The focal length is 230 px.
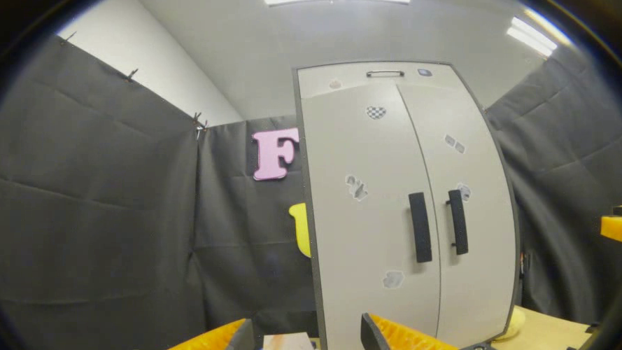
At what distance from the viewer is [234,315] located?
96.5 cm

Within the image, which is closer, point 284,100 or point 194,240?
point 194,240

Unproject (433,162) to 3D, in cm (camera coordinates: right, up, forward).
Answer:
(28.3, 4.3, 46.5)

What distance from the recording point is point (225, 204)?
1.212 metres

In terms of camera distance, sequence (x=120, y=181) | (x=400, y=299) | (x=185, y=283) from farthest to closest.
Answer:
(x=185, y=283) > (x=120, y=181) > (x=400, y=299)

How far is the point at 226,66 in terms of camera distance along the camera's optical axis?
1.968m

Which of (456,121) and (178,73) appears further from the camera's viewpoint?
(178,73)

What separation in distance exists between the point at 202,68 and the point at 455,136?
236.3cm

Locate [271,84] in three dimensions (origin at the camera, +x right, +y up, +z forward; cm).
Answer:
(-43.8, 122.3, 241.2)

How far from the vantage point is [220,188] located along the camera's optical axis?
4.098ft

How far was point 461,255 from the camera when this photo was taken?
1.256 feet

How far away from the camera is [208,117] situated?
1.863 meters

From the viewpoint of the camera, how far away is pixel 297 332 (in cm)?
95.0

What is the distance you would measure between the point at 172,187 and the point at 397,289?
44.83 inches

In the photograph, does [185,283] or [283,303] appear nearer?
[185,283]

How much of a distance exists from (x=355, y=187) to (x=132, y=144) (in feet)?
3.238

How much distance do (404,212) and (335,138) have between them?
24.9 centimetres

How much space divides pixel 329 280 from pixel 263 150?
1.076 metres

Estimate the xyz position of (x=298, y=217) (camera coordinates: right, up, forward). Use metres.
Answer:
(-0.068, -0.260, 1.193)

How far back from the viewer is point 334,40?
1.774 meters

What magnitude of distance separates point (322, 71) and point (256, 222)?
0.926m

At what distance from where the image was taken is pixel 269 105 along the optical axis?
2831 millimetres

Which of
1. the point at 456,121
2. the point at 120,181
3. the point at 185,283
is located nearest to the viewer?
the point at 456,121
